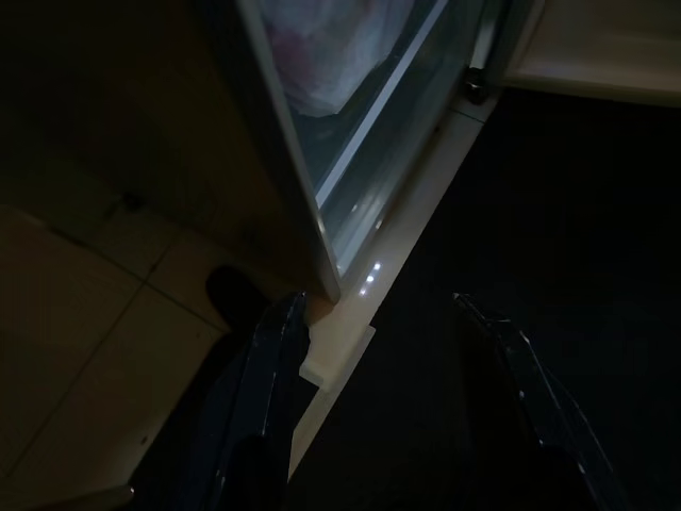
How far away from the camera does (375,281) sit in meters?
0.808

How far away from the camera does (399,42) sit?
22.77 inches

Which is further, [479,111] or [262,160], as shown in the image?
[479,111]

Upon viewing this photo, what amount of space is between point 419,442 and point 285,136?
1.926 feet

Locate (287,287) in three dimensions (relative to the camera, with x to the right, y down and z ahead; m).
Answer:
(-0.104, 0.064, 0.813)

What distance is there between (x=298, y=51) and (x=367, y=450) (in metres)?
0.603

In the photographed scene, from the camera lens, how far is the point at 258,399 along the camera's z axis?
0.235ft

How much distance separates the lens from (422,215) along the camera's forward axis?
0.847 m

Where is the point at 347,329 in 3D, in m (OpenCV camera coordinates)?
(0.007, 0.136, 0.782)

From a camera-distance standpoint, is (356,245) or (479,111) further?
(479,111)

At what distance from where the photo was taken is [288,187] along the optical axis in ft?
1.228

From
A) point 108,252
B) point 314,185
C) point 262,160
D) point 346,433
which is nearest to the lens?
point 262,160

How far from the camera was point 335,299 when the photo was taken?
0.773 meters

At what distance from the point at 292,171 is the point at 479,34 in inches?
26.39

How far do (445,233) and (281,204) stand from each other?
0.495 meters

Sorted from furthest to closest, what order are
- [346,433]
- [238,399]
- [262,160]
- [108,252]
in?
[108,252] → [346,433] → [262,160] → [238,399]

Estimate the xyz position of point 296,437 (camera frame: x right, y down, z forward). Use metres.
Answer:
(-0.079, 0.307, 0.729)

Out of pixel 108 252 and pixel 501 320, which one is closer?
pixel 501 320

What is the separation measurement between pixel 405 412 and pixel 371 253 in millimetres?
288

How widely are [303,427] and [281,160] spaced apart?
54.3 cm

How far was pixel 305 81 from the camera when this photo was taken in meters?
0.522

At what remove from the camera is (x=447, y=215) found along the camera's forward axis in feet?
2.767

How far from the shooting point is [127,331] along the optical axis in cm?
81.8
